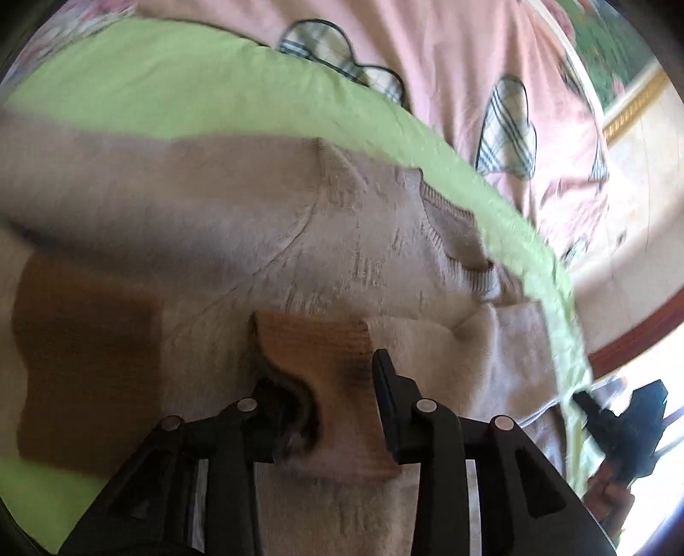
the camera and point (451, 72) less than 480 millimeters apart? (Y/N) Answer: Y
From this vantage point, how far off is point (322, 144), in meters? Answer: 0.177 meters
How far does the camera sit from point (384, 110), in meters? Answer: 0.284 meters
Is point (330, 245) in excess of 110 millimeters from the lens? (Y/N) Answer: Y
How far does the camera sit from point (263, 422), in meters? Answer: 0.074 meters
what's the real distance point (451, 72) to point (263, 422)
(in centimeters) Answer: 43.0 centimeters
